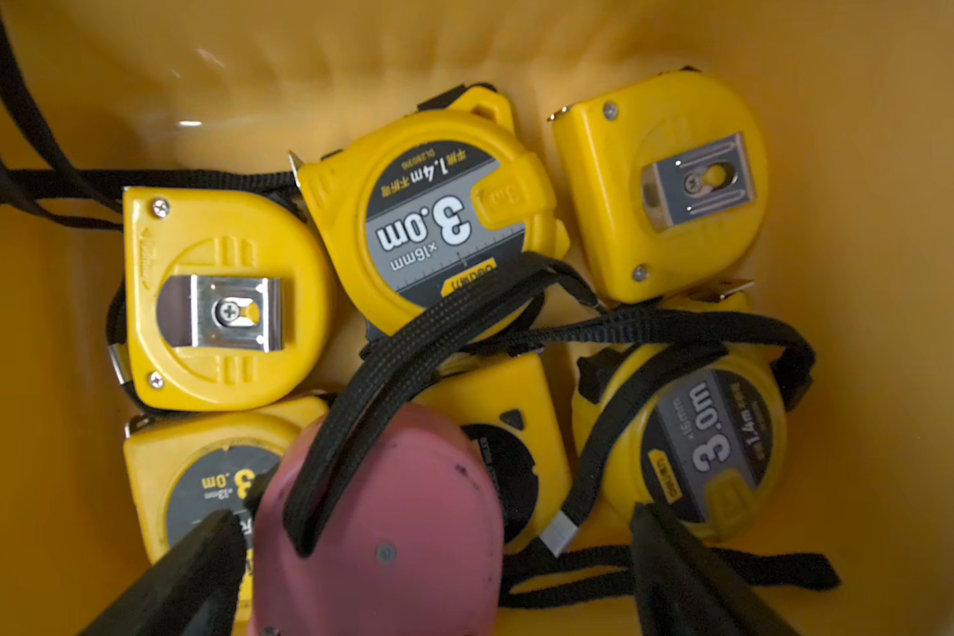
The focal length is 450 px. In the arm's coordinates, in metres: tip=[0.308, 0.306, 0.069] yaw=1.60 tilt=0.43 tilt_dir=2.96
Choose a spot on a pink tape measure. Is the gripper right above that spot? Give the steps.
Pink tape measure: pixel (379, 553)
Spot straight below the gripper: (432, 519)
Offset right in the image ≈ -0.012 m
Offset up in the image ≈ -0.008 m
Image right, in the arm's axes = (cos(yaw), sin(yaw)) = (cos(1.60), sin(1.60)) = (-0.029, 1.000)
Image up, in the arm's axes = (-sin(yaw), cos(yaw)) = (-1.000, -0.029)
Move = offset right · image right + offset up · image up = -0.012 · (-0.029, 1.000) + (-0.008) · (-1.000, -0.029) = (0.008, -0.012) m
Goal = tip + move = (0.308, 0.306) + (0.008, -0.012) = (0.316, 0.294) m
Length of the move = √(0.008² + (-0.012)²) = 0.014 m
Lined up (within 0.02 m)? 0.014 < 0.02, so yes
